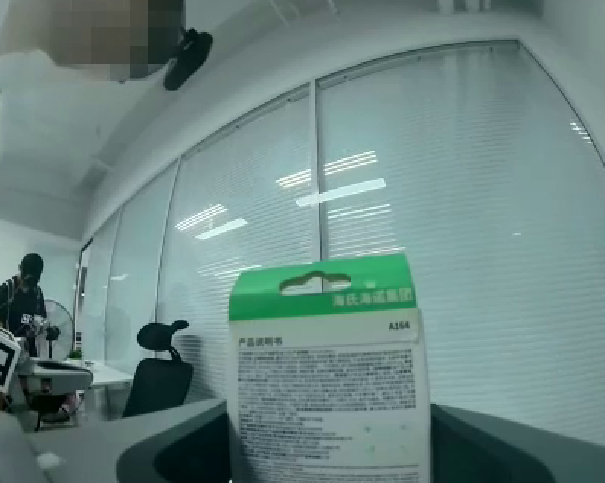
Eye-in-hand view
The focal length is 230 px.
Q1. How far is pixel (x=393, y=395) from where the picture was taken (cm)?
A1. Around 5.6cm.

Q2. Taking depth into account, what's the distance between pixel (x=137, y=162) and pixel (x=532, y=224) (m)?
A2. approx 2.763m

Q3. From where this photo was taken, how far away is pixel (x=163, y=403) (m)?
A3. 0.736m or so.

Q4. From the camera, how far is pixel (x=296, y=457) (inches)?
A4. I'd estimate 2.1in.

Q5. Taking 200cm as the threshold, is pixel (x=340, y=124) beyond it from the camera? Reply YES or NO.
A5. NO.

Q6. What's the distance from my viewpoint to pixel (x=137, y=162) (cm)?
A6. About 199.5cm from the camera.

